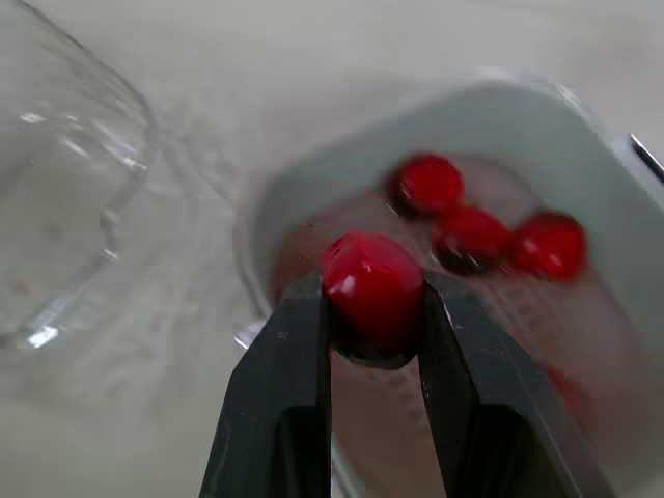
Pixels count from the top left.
I'm about to grab the red cherry seen at (550,246). How wide is it? I need it in meters. Reply in plain English. roughly 0.030 m
depth from camera for the red cherry seen at (550,246)
I need it in meters. Reply in plain English. 0.174 m.
